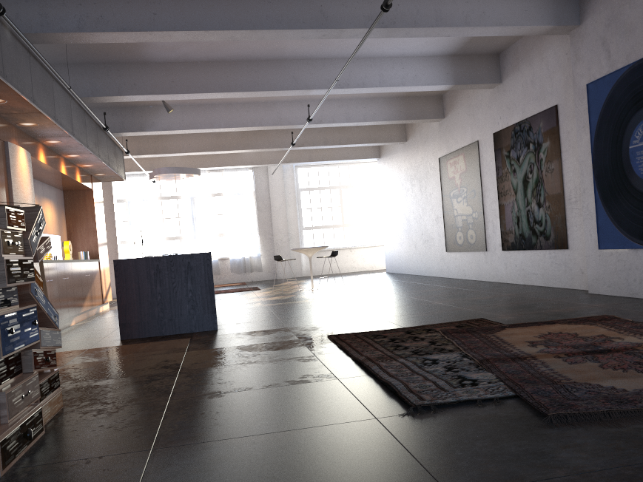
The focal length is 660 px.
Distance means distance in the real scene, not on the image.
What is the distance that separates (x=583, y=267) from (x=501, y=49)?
411 centimetres

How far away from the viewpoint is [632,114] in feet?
24.2

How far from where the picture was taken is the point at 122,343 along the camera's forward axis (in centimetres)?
756

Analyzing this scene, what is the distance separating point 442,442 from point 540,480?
60 cm

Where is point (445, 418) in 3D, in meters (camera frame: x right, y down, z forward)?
(0.61, 0.88, 3.19)

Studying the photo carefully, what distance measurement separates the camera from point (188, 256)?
806 centimetres

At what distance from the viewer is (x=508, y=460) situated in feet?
8.21

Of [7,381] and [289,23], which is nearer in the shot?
[7,381]

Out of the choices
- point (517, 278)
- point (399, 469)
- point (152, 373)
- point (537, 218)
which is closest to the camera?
point (399, 469)

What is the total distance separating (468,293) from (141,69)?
6.12 meters

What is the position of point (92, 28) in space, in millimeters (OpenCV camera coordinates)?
(-2505, -2331, 7412)

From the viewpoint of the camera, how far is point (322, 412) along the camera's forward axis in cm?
352

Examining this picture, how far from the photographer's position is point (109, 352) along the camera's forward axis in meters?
6.88

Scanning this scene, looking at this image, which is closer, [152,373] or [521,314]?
[152,373]

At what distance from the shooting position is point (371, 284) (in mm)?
14658

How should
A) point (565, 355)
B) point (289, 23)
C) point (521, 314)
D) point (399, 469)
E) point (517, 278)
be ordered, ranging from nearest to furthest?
point (399, 469) → point (565, 355) → point (521, 314) → point (289, 23) → point (517, 278)

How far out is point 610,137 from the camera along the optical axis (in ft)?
25.6

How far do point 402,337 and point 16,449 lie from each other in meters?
3.49

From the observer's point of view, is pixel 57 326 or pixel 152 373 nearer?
pixel 57 326

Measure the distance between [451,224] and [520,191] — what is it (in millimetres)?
3403

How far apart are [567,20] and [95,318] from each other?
28.9 ft

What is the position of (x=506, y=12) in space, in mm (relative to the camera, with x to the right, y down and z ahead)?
(2311, -2861, 8172)

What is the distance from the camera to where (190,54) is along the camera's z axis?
33.0ft
